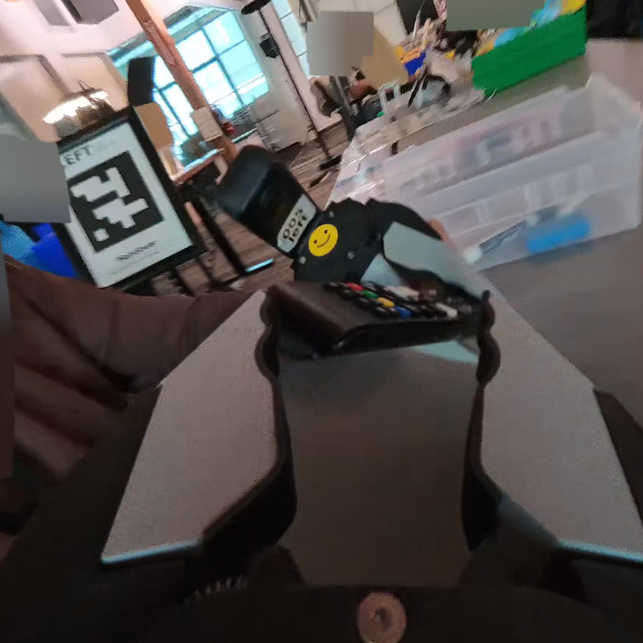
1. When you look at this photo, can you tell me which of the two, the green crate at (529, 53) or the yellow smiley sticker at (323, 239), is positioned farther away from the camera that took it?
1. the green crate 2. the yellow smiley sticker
1. the green crate
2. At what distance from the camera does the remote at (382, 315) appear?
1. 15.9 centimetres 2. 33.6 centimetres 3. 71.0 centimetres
1. 15.9 centimetres
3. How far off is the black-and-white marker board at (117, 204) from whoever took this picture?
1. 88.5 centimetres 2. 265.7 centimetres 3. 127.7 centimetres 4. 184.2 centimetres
1. 88.5 centimetres
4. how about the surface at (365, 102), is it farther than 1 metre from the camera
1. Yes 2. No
1. Yes
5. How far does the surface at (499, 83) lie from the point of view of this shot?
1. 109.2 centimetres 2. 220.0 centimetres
1. 109.2 centimetres
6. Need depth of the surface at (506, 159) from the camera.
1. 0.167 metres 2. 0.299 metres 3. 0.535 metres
3. 0.535 metres
